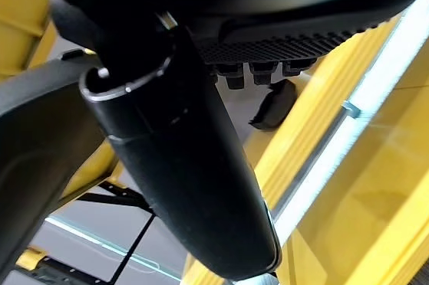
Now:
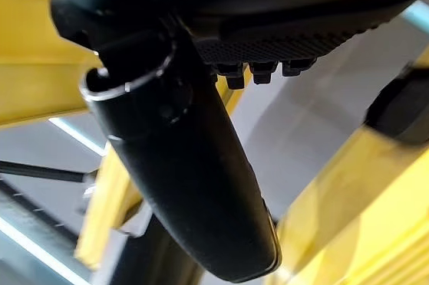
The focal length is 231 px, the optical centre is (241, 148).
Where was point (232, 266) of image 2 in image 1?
on the gripper
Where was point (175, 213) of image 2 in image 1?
on the gripper
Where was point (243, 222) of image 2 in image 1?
on the gripper
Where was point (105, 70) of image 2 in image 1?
on the gripper
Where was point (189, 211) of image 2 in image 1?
on the gripper
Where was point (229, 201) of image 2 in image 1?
on the gripper
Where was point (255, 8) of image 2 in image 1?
on the gripper
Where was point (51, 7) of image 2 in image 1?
on the gripper
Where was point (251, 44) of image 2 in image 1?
on the gripper
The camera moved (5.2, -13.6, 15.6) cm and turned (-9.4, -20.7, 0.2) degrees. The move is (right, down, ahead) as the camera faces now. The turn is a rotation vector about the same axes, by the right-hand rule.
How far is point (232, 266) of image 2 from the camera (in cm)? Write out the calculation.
Match in image 1: it moves with the camera, so can't triangulate
Depth by eye ≈ 8.8 cm
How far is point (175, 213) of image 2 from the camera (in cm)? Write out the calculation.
Match in image 1: it moves with the camera, so can't triangulate
Depth by eye ≈ 7.1 cm
